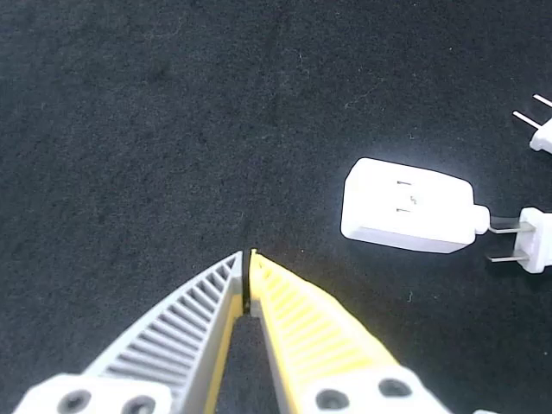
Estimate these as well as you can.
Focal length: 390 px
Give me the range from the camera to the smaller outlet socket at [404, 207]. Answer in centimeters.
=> 15.2 centimeters
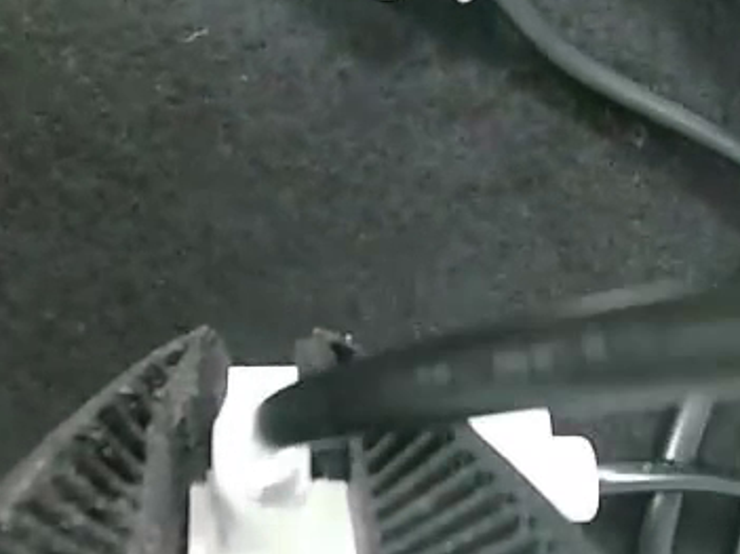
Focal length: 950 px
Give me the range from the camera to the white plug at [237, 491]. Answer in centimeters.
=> 11.8 centimeters
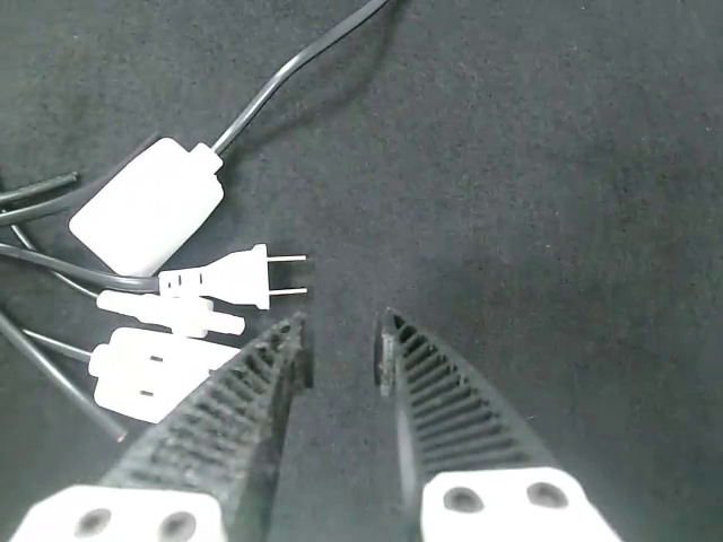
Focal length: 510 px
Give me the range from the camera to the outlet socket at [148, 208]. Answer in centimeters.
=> 18.2 centimeters
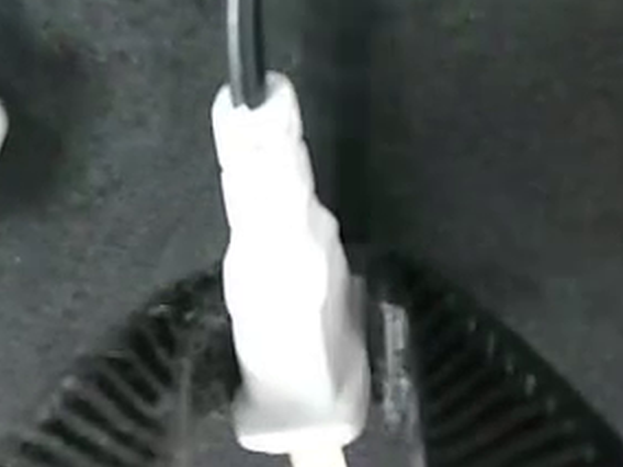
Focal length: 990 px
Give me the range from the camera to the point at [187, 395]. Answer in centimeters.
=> 10.7 centimeters
